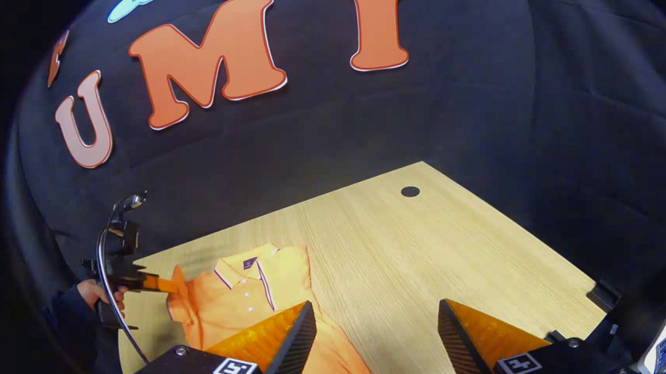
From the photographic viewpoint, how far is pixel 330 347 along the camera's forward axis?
0.308 meters

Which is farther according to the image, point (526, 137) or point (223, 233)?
point (223, 233)

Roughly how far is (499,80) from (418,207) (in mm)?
470

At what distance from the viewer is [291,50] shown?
475 mm

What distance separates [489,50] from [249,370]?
80.3 cm

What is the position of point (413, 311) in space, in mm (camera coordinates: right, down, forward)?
(123, 229, 341)

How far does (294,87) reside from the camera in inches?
21.11

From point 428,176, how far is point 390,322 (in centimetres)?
51.5

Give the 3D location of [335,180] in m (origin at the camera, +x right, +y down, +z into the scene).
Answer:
(0.008, -0.021, 0.736)

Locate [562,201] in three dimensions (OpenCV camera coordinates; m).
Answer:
(0.629, 0.036, 0.475)

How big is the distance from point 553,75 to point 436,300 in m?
0.638

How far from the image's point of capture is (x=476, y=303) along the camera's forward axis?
1.038 ft

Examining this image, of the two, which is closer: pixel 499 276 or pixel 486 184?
pixel 499 276

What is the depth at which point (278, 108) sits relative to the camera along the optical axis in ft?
1.836

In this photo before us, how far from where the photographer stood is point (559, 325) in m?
0.206

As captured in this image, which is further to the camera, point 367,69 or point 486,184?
point 486,184

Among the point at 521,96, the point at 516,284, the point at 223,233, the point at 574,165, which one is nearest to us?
the point at 516,284

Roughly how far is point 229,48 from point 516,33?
68.4cm

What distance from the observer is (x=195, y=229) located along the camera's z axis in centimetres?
67.9

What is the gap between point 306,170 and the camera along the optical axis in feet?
2.249

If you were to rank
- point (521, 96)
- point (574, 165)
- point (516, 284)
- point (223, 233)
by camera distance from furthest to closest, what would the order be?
1. point (223, 233)
2. point (521, 96)
3. point (574, 165)
4. point (516, 284)

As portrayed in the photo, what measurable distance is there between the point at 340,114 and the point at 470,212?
0.421 meters

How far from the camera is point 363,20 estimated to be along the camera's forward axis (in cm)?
45.8
